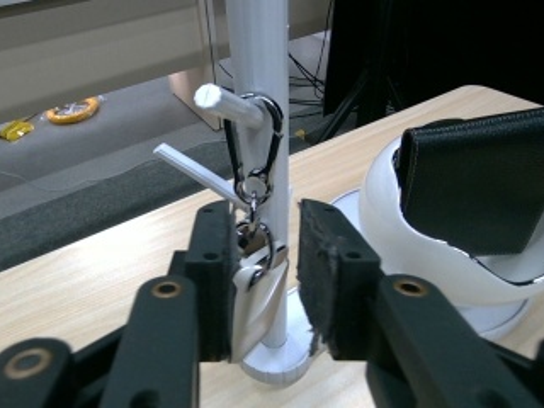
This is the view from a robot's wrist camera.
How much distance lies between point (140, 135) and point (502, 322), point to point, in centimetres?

Roughly 179.4 centimetres.

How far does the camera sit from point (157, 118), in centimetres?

It's about 192.8 centimetres away.

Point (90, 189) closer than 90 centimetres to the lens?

no

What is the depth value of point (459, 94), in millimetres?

Approximately 557 millimetres.

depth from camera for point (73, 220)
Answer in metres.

About 1.342 metres from the camera.

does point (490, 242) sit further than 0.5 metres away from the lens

no

